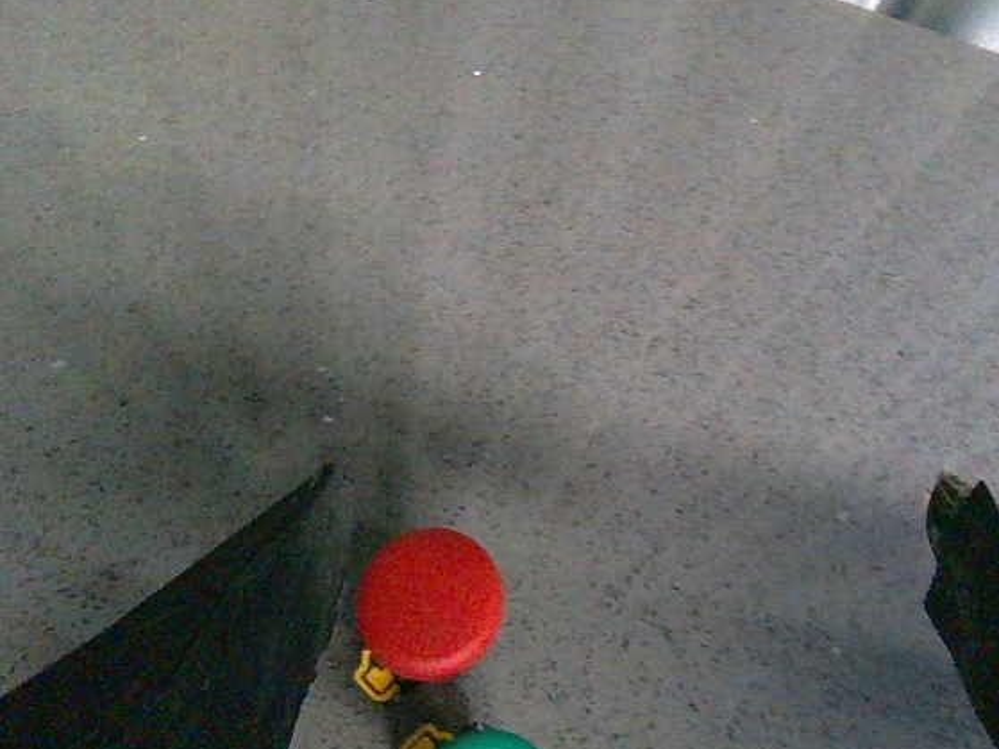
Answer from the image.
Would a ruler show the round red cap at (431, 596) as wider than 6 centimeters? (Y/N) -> N
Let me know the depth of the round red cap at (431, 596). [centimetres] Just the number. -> 18.2
